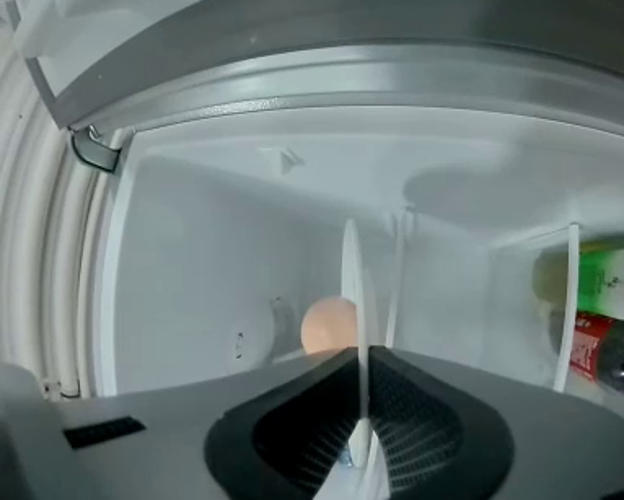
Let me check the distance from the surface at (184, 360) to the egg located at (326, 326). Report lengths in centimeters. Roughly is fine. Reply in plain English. The direct distance between the surface at (184, 360) and the egg located at (326, 326) works out to 22 cm.
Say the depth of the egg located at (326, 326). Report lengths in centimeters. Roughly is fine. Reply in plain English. The egg located at (326, 326) is at a depth of 14 cm.
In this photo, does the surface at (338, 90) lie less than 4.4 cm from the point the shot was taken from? No.
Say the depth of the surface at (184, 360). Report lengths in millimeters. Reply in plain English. The surface at (184, 360) appears at a camera distance of 269 mm.
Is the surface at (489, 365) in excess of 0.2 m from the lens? Yes.
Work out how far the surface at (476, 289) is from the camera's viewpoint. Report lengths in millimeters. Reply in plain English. From the viewpoint of this photo, the surface at (476, 289) is 439 mm away.
